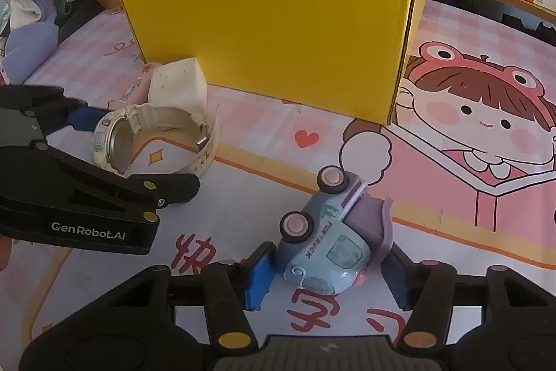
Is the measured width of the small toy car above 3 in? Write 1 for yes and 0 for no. 0
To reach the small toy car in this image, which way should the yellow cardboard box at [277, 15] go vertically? Down
